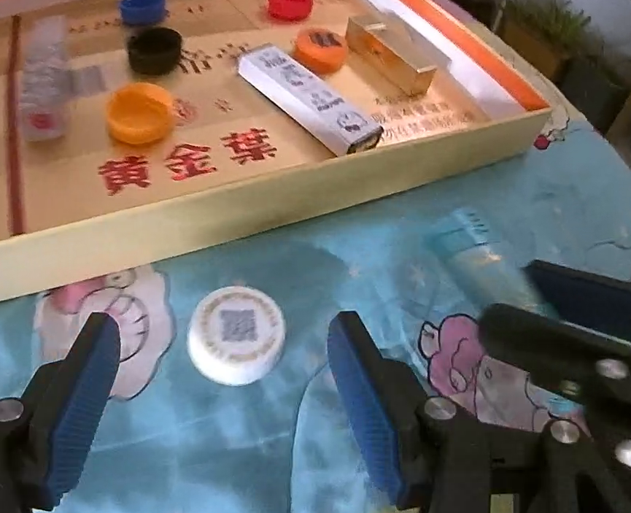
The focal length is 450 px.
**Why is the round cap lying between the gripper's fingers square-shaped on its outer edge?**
It isn't square; the cap's outer edge is round.

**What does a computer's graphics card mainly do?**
It mainly renders the images and video shown on the screen.

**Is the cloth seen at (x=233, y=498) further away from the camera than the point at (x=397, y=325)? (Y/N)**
N

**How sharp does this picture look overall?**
Slightly soft and grainy.

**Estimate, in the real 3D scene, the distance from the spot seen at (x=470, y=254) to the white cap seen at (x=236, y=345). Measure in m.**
It's about 0.080 m.

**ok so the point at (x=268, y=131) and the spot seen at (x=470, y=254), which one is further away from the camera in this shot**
The point at (x=268, y=131) is farther.

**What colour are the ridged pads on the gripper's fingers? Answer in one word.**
Blue

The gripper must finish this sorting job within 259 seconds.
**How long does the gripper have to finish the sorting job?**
It has 259 seconds to finish the job.

